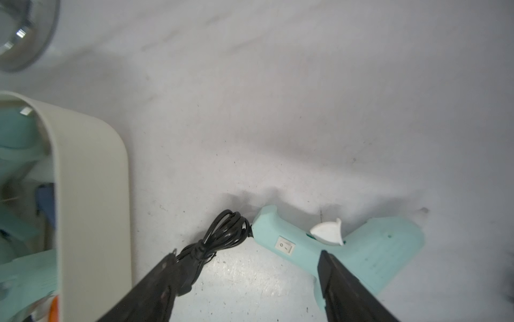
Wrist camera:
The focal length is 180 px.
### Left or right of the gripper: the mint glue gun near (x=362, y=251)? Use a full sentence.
The lateral correction needed for the mint glue gun near (x=362, y=251) is to the right.

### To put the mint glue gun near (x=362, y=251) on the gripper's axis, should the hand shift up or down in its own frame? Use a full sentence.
In gripper coordinates, pointing straight at the mint glue gun near (x=362, y=251) requires the gripper to move down.

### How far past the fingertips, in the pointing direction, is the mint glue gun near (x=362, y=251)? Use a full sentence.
In the gripper's forward direction, the gap from the tips to the mint glue gun near (x=362, y=251) measures 3.6 centimetres.

